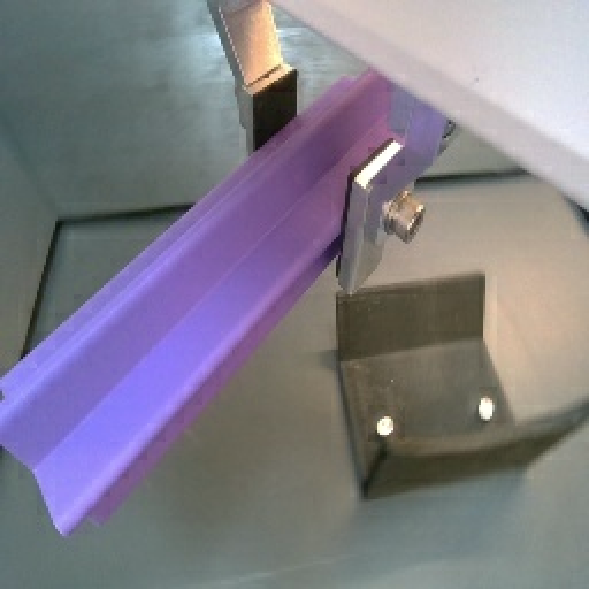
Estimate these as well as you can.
> How far is the spot at pixel (x=472, y=323) from where the picture was taken? I need it in cm. No need to be exact. Return JSON.
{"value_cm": 29}
> How much further from the camera does the spot at pixel (x=332, y=463) appear to be than the spot at pixel (x=350, y=113)? I need it in cm. No need to be exact. Return JSON.
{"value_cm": 10}
> Please tell me the depth of the spot at pixel (x=37, y=394) as seen from the camera. I need it in cm. No need to be exact. Return JSON.
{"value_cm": 10}
> From this vantage point, how far off is the spot at pixel (x=63, y=95)? I need it in cm. No need to be exact. Return JSON.
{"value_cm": 33}
> how far away is the spot at pixel (x=429, y=401) from the camera in this shot
I need it in cm. No need to be exact. Return JSON.
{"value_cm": 27}
> What is the depth value of the spot at pixel (x=463, y=546)? I need it in cm. No need to be exact. Return JSON.
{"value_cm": 23}
